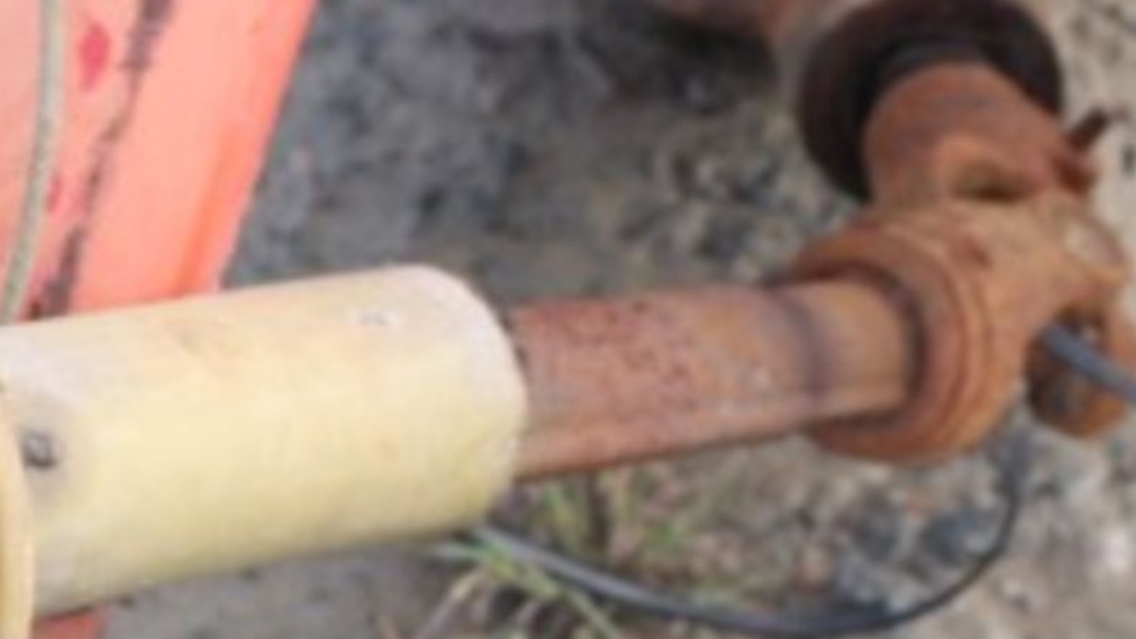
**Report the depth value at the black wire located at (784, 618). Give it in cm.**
213.7 centimeters

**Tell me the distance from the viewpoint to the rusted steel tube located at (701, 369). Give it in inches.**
72.1 inches

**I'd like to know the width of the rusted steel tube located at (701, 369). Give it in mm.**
56 millimeters

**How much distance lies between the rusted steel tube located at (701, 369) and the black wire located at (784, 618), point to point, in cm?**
32.6 centimeters

